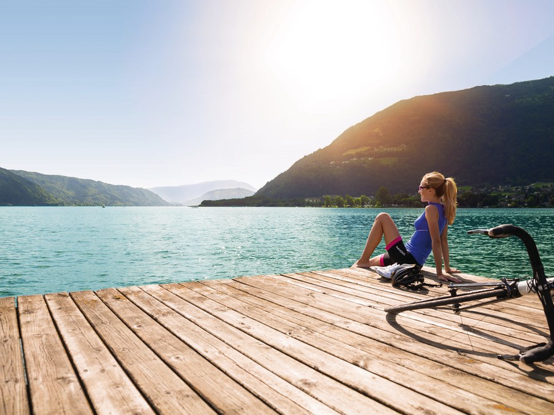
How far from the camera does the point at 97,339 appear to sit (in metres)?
3.41

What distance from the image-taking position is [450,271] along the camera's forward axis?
677 centimetres

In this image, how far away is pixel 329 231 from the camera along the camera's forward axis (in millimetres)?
50923

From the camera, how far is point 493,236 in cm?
297

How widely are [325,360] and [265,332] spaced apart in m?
0.88

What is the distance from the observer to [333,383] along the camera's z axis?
248 cm

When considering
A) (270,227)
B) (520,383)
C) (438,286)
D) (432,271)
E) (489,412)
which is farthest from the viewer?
(270,227)

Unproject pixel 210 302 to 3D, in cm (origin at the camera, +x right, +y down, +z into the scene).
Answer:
(-89, 128, 493)

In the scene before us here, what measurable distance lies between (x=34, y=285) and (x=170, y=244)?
19114 millimetres

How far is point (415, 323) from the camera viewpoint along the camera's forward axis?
3.86 m

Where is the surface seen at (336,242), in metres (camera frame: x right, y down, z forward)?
(6.05, 3.57, 36.59)

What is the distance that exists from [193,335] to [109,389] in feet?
3.82

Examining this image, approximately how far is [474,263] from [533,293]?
72.9ft

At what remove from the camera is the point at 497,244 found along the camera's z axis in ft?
115

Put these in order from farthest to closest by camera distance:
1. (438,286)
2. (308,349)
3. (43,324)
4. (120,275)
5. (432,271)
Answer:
(120,275) → (432,271) → (438,286) → (43,324) → (308,349)

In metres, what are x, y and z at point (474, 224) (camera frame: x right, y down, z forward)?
(31.12, 2.77, 56.12)

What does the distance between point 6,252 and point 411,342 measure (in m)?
35.6

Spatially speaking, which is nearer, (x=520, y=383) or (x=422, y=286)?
(x=520, y=383)

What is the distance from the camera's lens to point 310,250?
30090mm

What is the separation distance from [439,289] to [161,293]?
4229 mm

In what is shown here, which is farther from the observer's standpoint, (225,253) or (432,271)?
(225,253)

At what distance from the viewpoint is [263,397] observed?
228 centimetres

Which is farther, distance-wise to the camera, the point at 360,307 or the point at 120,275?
the point at 120,275
